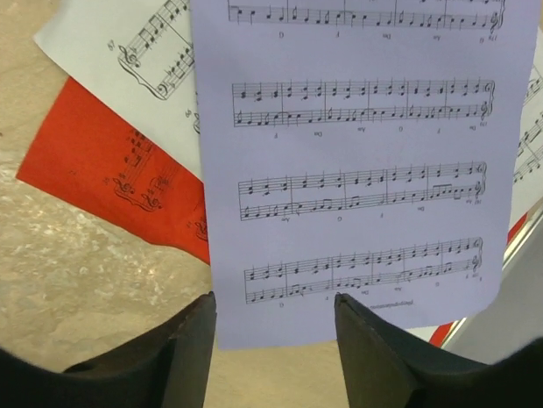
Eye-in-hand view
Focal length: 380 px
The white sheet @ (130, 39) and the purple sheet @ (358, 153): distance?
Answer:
13.7 cm
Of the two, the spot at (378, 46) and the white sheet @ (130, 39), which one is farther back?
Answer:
the spot at (378, 46)
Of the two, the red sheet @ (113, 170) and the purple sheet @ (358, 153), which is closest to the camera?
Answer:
the red sheet
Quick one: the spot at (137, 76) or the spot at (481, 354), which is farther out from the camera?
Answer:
the spot at (481, 354)
